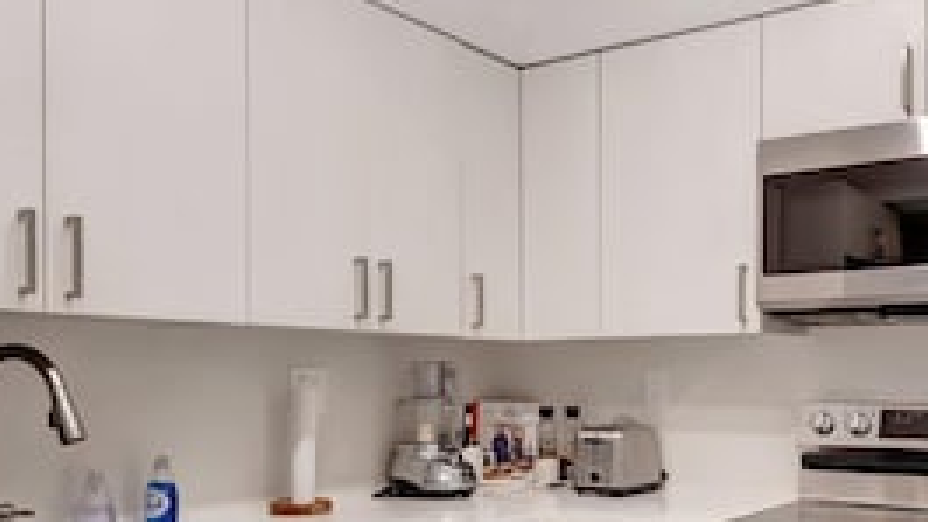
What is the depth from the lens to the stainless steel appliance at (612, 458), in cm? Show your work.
Opposite edges: (571, 460), (664, 460)
True span across the line of sight: about 25.0 cm
Span in the image = 664 - 571 = 93 px
Focal length: about 1010 px
Distance from the camera = focal length * true span / span in the image = 1010 * 25.0 / 93 = 271.5 cm
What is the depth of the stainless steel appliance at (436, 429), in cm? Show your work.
Opposite edges: (431, 360), (431, 498)
True span across the line of sight: about 39.0 cm
Span in the image = 498 - 360 = 138 px
Distance from the camera = focal length * true span / span in the image = 1010 * 39.0 / 138 = 285.4 cm
